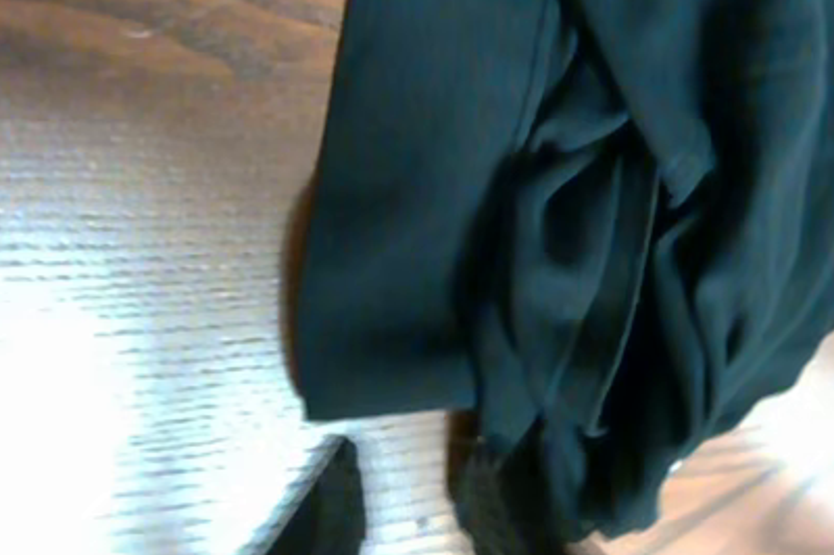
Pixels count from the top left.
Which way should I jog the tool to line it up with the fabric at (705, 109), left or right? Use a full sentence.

In this image, the fabric at (705, 109) sits on the gripper's right.

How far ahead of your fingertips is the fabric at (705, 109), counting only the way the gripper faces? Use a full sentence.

Moving straight along its axis, the tool tip reaches the level of the fabric at (705, 109) after 0.162 m.

